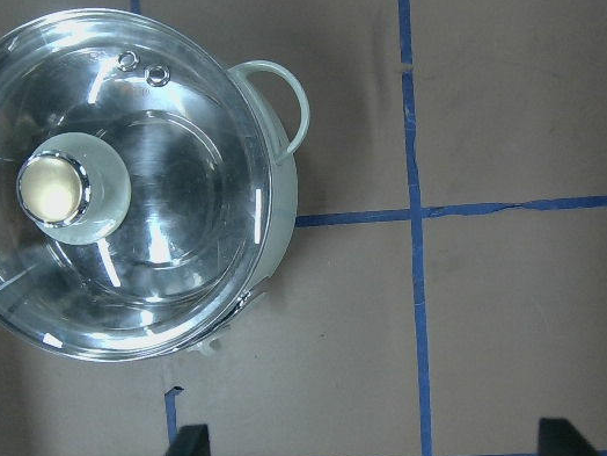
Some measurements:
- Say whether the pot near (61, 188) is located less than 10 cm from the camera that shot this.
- No
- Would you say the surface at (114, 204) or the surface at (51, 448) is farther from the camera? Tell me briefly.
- Probably the surface at (51, 448).
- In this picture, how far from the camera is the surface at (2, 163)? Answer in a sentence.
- It's 41.7 cm away.
